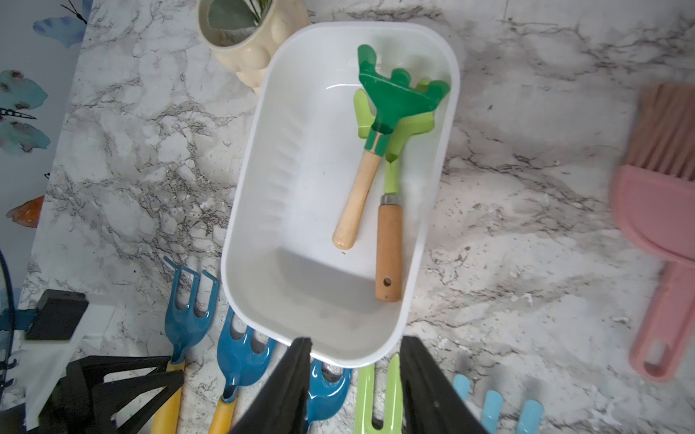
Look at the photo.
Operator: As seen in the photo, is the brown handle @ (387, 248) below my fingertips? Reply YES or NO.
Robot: NO.
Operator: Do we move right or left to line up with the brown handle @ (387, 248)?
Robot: Easy: right.
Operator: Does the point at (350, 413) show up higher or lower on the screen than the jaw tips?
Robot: In the camera image, the point at (350, 413) appears lower than the jaw tips.
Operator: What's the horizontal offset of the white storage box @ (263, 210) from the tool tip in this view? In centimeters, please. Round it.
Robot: 9 cm to the left, more or less.
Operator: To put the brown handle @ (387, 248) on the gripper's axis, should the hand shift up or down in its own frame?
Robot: Shift down.
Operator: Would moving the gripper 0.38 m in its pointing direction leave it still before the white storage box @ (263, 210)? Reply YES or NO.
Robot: NO.
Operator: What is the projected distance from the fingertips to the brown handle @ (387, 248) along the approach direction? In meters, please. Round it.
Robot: Around 0.11 m forward.
